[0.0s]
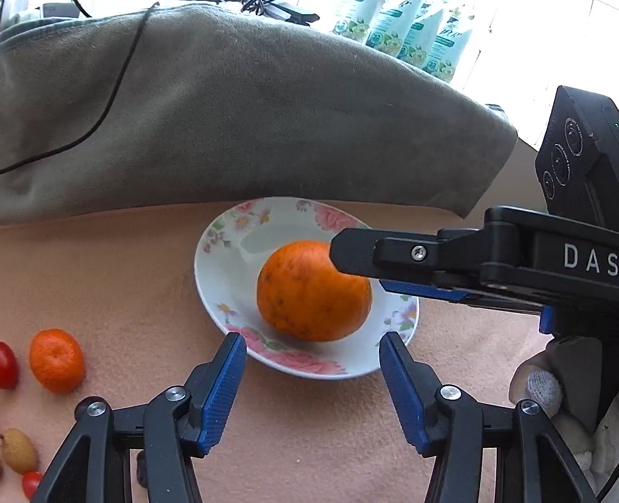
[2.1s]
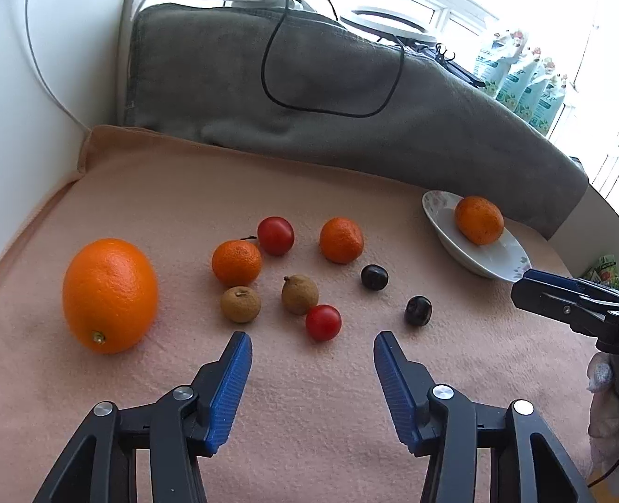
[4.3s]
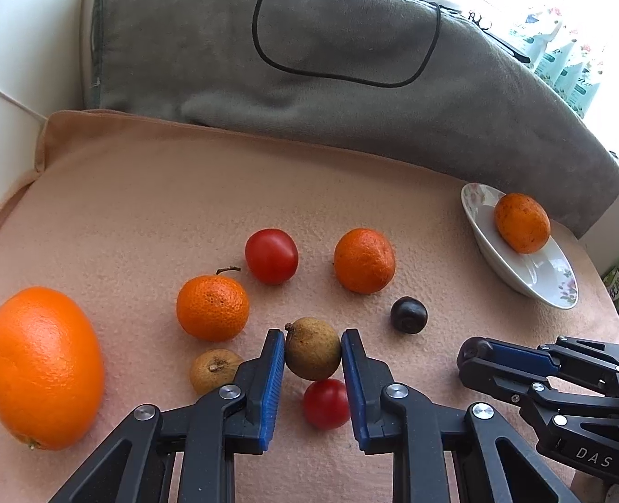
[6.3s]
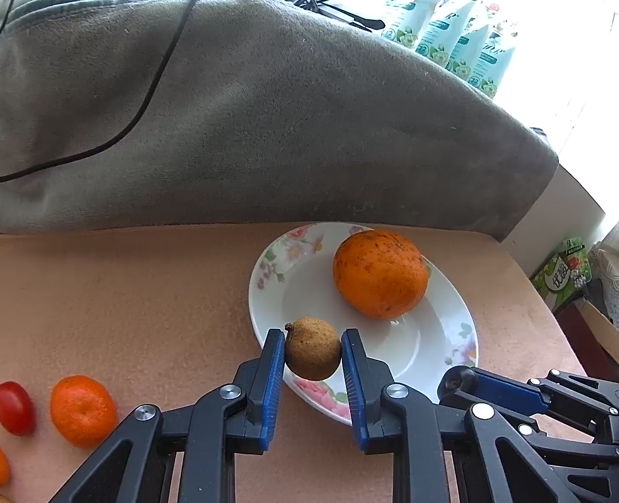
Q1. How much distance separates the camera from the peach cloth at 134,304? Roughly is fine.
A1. Approximately 17 centimeters

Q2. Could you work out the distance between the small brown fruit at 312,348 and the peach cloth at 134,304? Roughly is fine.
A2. Approximately 14 centimeters

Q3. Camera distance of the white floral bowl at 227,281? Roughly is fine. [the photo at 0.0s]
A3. Approximately 20 centimeters

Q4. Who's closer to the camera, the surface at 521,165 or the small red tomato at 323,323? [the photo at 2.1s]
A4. The small red tomato at 323,323

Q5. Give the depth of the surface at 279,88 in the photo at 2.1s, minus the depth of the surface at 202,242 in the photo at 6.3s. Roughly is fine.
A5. 7 centimeters

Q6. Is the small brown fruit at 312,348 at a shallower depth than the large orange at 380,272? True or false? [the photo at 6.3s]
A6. True

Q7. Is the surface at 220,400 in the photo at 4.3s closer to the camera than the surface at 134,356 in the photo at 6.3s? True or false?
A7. True

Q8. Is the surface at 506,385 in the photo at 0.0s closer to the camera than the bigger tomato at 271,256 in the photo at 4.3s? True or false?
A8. False

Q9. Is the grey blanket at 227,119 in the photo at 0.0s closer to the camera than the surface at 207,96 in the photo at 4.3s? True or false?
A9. True

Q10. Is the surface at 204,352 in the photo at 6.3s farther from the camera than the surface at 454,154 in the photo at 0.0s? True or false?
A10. False

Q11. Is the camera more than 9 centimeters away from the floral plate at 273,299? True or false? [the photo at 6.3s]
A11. True

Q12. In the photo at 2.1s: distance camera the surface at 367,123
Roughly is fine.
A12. Approximately 32 centimeters

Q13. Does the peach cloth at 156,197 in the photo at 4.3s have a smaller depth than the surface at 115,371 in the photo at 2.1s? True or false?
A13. False

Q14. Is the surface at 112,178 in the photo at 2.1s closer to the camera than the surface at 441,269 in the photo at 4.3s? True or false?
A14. False

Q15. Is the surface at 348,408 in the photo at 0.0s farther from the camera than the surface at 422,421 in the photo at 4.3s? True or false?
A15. True

